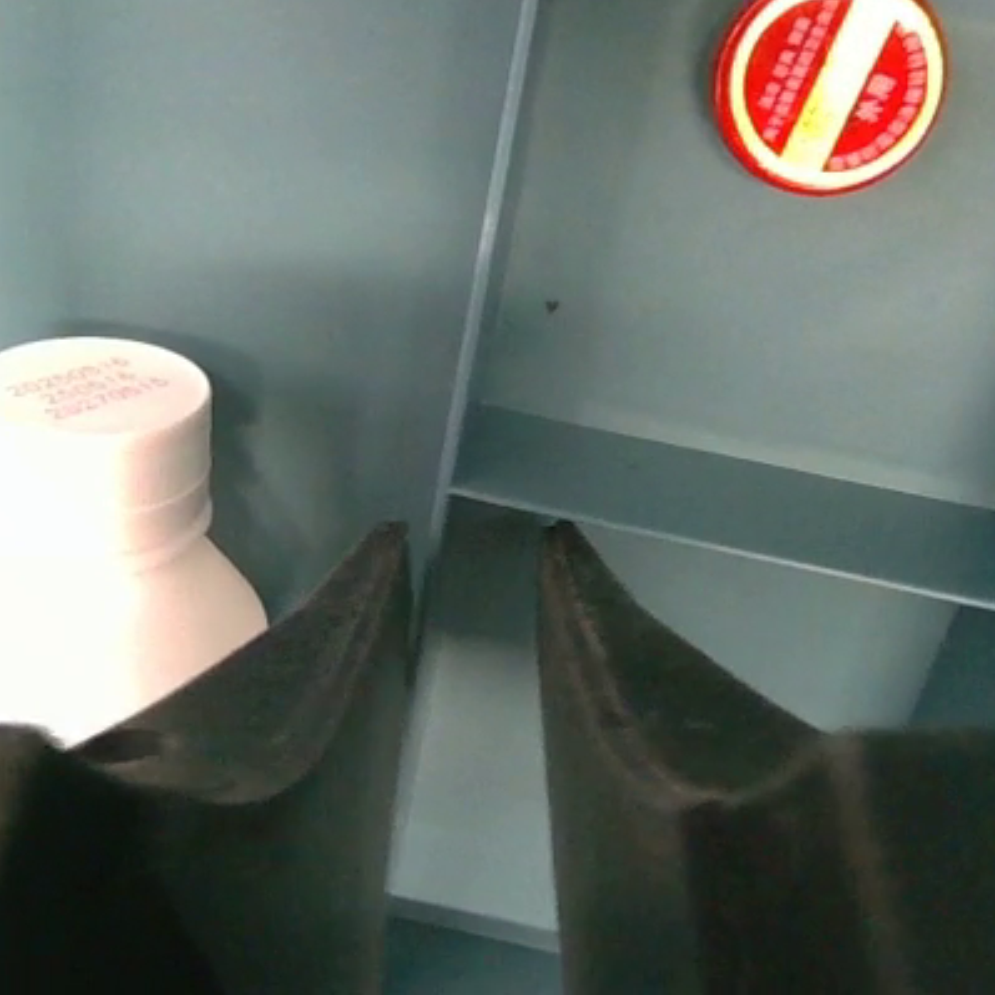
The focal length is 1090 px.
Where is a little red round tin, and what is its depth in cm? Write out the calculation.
Position in the image: (831, 53)
Opposite edges: (714, 79), (943, 79)
Span in the image = 943 - 714 = 229 px
True span ~ 2.5 cm
Depth = focal length * true span / span in the image = 1090 * 2.5 / 229 = 11.9 cm
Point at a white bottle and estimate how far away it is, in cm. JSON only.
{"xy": [91, 607], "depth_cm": 13.1}
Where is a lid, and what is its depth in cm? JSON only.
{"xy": [83, 407], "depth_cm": 12.6}
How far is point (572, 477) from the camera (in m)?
0.14
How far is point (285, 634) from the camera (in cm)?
10.2
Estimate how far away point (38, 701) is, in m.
0.13
